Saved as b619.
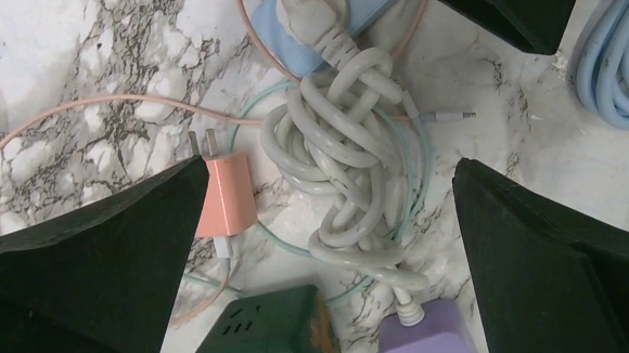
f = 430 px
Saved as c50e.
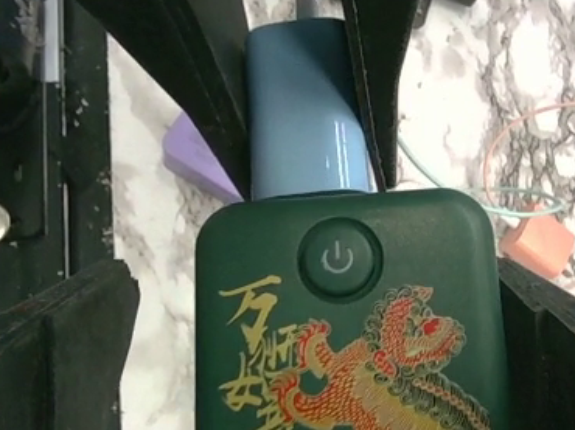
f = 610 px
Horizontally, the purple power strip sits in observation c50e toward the left.
